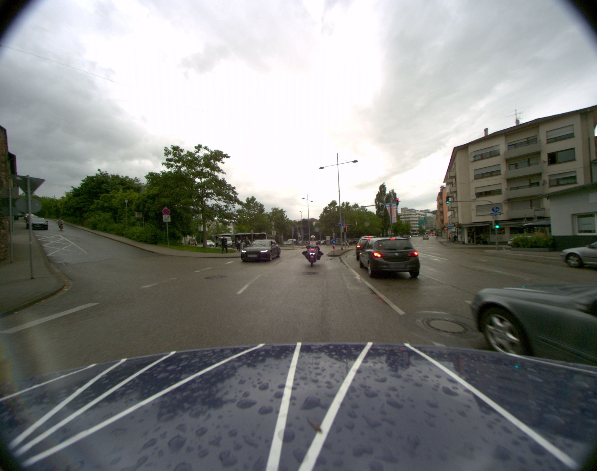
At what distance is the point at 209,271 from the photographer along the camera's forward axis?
10.5m

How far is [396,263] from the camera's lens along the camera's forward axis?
7.15 m

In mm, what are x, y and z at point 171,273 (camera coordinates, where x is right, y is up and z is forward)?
(-6051, -1670, 9929)

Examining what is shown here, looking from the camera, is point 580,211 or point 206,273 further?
point 580,211

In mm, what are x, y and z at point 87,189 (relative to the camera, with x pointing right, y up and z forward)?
(-41972, 9479, 41420)

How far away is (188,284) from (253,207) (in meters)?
33.3

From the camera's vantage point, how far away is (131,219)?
88.7 ft

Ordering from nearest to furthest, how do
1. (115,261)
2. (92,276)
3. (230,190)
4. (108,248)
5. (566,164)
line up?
(92,276) → (115,261) → (108,248) → (230,190) → (566,164)

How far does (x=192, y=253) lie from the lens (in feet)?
58.9

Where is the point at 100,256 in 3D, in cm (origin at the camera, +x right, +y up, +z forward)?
(-1355, -128, 1426)

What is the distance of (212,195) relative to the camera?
22352 mm

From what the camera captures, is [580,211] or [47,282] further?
[580,211]

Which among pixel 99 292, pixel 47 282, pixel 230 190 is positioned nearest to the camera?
pixel 99 292

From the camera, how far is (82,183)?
43.5m

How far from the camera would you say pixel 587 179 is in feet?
83.4

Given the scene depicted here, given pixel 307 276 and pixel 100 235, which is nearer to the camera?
pixel 307 276

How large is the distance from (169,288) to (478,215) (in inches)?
1640

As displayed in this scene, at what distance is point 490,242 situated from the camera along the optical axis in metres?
32.7

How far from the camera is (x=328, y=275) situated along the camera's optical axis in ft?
30.1

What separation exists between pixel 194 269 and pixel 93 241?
60.4 ft

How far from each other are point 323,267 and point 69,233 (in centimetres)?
3500

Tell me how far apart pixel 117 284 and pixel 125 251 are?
12381mm

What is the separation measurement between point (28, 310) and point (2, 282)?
576 centimetres
